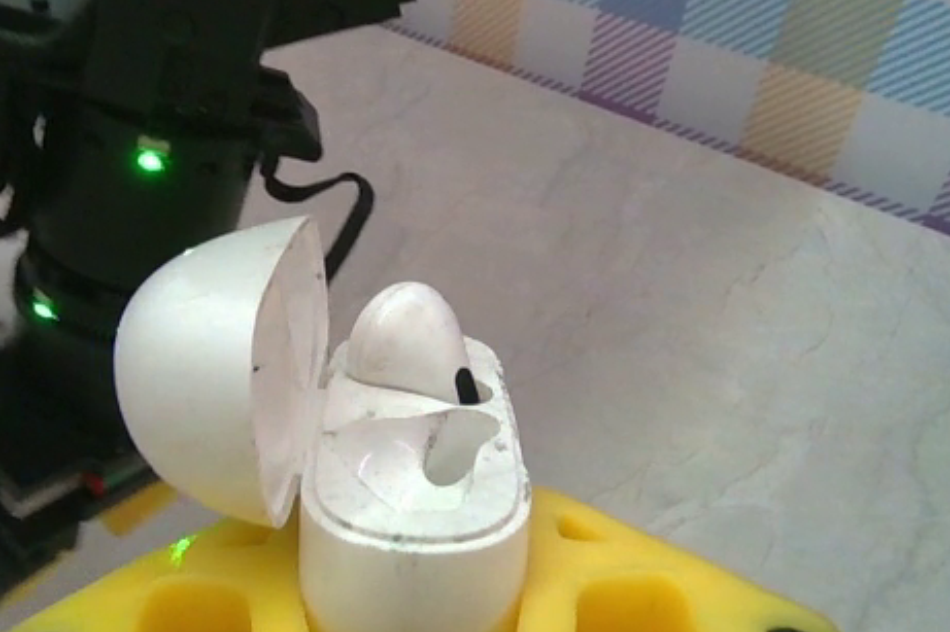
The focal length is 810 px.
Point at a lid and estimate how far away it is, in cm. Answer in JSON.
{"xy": [221, 342], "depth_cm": 6.4}
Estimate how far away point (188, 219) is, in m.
0.206
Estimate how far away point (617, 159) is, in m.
0.720
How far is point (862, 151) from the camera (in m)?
0.731
